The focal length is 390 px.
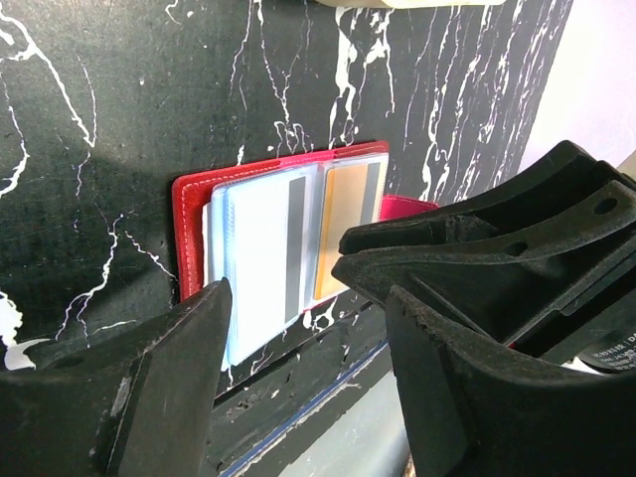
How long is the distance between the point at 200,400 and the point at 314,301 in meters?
0.14

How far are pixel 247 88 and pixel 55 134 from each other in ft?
0.25

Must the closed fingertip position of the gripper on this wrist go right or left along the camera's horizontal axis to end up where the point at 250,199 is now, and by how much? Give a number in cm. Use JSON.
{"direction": "left", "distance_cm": 2.4}

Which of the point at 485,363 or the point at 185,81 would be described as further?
the point at 185,81

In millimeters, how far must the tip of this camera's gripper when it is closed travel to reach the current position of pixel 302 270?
71

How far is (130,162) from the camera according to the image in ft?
0.44

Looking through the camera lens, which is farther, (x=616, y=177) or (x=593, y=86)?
(x=593, y=86)

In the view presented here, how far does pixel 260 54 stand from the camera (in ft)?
0.53

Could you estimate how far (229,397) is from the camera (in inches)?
9.12

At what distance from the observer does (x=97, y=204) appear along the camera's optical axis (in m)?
0.13

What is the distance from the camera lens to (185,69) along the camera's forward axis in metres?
0.14

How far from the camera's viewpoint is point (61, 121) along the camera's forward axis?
0.11m

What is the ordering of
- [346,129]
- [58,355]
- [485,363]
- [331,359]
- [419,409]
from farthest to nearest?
[331,359]
[346,129]
[58,355]
[419,409]
[485,363]

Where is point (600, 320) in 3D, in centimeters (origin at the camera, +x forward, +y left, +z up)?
(15.3, -11.5, -3.1)

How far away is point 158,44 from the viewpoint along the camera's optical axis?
0.419 feet

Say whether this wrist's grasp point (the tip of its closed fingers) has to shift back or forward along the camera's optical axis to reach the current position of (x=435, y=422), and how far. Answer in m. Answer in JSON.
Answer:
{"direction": "back", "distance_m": 0.062}

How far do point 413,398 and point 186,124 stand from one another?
121 mm

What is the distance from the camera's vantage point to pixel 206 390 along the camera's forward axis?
11.7 cm

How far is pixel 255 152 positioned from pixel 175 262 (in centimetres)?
6.1

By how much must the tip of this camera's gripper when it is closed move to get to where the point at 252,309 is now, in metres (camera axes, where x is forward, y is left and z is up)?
(0.045, 0.027, -0.015)

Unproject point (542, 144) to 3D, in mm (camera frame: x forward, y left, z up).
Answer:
(653, -391, 164)

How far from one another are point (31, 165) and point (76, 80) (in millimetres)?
28

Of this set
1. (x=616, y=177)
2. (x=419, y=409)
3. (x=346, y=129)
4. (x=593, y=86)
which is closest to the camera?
(x=419, y=409)

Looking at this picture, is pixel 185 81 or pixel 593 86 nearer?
pixel 185 81

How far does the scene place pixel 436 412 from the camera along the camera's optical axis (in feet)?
0.28

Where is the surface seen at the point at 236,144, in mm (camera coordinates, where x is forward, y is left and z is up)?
(167, 32, 42)
